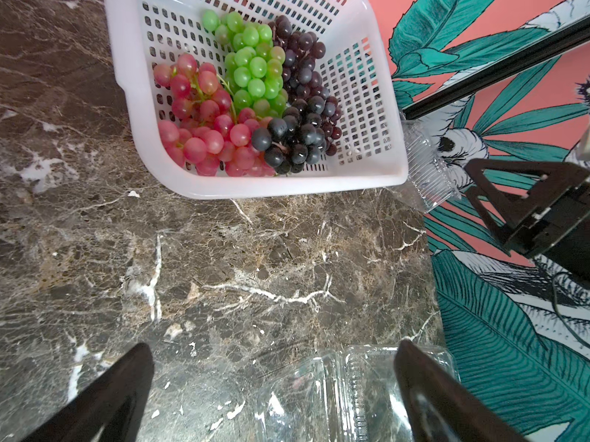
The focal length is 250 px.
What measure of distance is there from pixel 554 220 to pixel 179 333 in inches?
14.32

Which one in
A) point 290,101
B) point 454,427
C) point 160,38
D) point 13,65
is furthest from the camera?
point 290,101

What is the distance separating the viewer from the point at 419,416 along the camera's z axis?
87 millimetres

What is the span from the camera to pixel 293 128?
0.771ft

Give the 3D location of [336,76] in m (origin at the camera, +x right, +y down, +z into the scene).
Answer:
(0.060, -0.204, 0.375)

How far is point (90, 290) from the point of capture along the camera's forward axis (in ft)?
0.58

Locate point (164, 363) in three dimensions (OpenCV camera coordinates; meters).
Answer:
(-0.114, 0.115, 0.207)

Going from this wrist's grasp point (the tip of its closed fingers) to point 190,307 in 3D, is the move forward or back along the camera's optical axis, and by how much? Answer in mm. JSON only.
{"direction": "forward", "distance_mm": 134}

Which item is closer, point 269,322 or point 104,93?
point 104,93

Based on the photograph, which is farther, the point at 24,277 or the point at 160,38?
the point at 160,38

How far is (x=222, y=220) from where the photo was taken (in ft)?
0.87

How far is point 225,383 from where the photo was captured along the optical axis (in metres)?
0.24

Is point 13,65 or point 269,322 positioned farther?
point 269,322

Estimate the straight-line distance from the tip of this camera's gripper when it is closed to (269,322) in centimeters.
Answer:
20.4

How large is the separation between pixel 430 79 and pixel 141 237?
705mm

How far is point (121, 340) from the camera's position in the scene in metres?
0.19

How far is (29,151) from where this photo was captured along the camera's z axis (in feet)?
0.54

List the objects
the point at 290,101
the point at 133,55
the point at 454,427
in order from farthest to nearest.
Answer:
the point at 290,101 → the point at 133,55 → the point at 454,427

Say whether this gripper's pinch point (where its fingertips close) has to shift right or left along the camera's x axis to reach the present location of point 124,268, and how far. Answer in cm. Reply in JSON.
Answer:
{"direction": "left", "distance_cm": 13.4}

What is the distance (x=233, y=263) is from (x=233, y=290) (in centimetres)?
2.6

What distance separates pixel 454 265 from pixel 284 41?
2.106 ft

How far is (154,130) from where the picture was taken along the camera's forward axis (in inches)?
5.35

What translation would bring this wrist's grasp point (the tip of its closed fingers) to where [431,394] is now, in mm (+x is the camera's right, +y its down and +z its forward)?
(49, 0, -17)

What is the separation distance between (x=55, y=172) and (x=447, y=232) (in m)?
0.78

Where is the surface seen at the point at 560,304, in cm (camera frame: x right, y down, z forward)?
(52.2, 15.4, 55.2)

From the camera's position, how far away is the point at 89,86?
196mm

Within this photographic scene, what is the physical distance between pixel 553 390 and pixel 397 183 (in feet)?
1.88
